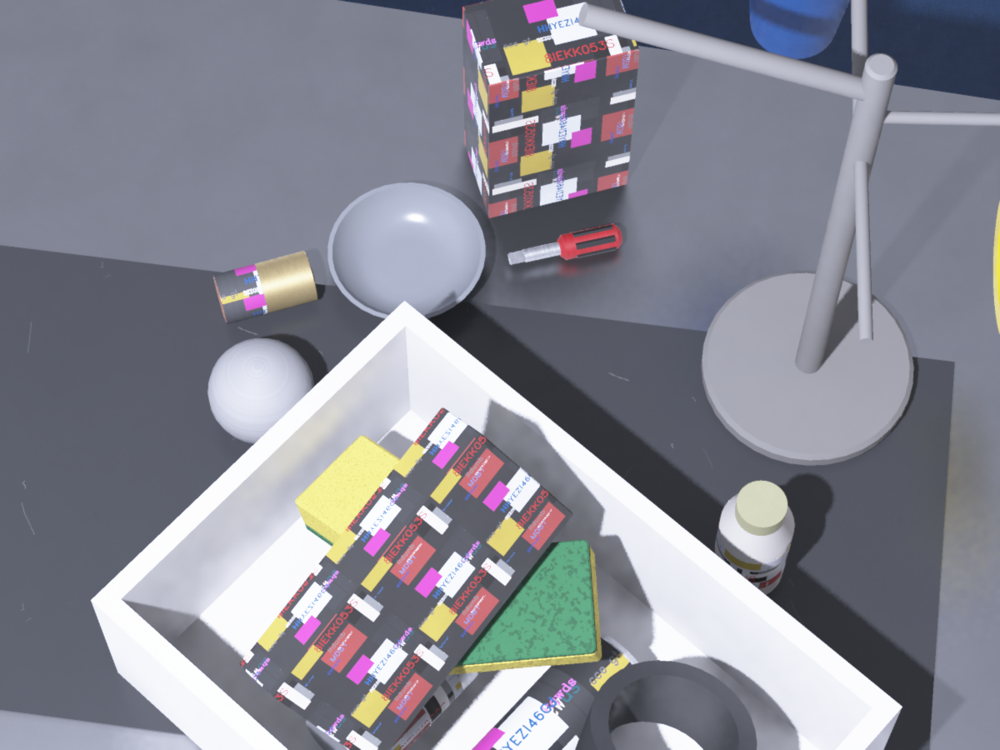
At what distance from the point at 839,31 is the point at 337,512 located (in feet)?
4.243

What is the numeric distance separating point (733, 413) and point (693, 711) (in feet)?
0.729

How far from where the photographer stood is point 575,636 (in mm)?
1462

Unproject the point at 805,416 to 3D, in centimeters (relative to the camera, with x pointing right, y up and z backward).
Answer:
(19.3, -2.6, -164.6)

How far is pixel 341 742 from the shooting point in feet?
4.687

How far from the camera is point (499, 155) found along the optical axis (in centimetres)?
165.8

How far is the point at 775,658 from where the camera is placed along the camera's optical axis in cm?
150.4

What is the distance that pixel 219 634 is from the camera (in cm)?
159.1

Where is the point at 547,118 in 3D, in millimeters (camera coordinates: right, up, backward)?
(30, 161, -1635)

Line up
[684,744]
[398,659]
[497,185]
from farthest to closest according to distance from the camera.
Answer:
1. [497,185]
2. [684,744]
3. [398,659]

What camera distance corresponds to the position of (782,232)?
1.724 metres

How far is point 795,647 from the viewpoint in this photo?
1468mm

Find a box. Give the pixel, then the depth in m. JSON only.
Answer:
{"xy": [545, 102], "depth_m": 1.616}

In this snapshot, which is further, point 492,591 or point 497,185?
point 497,185

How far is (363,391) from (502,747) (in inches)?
9.09

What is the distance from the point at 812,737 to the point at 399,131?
50.2cm

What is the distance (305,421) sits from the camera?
1.526 m

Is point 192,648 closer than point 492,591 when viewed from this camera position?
No
